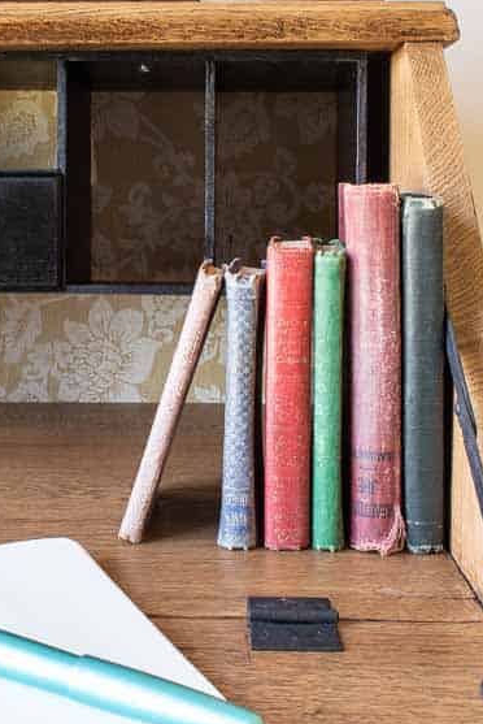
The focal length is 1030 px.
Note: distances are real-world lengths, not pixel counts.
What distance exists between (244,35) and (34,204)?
229 mm

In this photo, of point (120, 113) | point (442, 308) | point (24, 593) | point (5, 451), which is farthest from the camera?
point (120, 113)

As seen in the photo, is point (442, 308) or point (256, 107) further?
point (256, 107)

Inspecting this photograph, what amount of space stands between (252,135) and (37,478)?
1.71 ft

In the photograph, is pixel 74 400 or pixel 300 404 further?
pixel 74 400

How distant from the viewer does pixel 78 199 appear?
3.24 ft

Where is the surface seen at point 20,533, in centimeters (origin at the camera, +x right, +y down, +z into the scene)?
(-16, 13, 77)

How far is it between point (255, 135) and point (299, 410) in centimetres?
55

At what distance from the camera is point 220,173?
123cm

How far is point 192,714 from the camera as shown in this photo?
18.2 inches

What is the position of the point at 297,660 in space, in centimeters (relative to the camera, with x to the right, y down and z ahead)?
(3, 16, 59)

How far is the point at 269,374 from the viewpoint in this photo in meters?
0.77

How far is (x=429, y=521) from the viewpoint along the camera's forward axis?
0.77 meters

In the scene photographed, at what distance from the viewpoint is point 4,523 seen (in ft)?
2.60

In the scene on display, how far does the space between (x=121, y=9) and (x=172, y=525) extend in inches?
16.6

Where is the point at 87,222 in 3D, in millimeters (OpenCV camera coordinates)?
(-158, -142, 1048)

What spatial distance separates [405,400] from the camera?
0.76 meters

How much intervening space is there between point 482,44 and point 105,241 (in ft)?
1.67

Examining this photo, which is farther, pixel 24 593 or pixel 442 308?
pixel 442 308

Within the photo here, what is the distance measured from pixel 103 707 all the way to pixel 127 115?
865 millimetres

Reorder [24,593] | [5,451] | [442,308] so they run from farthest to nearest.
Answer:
[5,451] → [442,308] → [24,593]

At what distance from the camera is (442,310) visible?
0.76 m

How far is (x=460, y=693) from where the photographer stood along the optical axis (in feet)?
1.82
